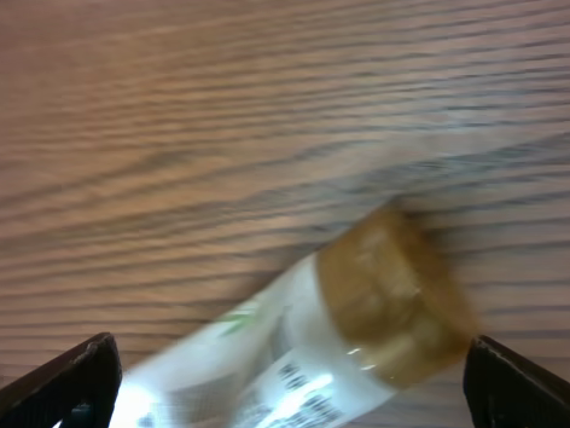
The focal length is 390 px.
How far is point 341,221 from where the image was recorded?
0.15m

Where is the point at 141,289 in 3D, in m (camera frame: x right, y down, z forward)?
(-0.065, 0.034, 0.178)

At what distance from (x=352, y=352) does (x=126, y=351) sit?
4.66 inches

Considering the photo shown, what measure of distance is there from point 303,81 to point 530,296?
114 millimetres

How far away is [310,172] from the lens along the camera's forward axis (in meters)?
0.15

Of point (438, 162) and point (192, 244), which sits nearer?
point (438, 162)

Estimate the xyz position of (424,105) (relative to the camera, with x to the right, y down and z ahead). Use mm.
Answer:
(51, -39, 142)

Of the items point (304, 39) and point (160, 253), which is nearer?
point (304, 39)

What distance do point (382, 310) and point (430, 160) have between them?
0.202 ft

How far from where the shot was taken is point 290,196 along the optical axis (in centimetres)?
15.7

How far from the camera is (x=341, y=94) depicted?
15.1cm

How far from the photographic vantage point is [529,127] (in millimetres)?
132

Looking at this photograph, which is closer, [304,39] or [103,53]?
[304,39]

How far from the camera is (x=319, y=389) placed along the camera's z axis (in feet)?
0.37

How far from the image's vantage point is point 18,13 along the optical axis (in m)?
0.20

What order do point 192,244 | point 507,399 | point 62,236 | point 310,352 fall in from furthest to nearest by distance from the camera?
point 62,236, point 192,244, point 310,352, point 507,399

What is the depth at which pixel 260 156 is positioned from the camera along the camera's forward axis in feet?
0.53

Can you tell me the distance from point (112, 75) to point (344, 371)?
0.16m

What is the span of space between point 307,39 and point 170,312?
0.13 m

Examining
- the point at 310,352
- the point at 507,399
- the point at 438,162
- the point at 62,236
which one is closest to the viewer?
the point at 507,399

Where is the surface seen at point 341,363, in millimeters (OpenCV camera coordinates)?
(16, 43, 112)

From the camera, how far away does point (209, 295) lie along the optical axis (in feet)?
0.55

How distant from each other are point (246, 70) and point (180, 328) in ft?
0.37
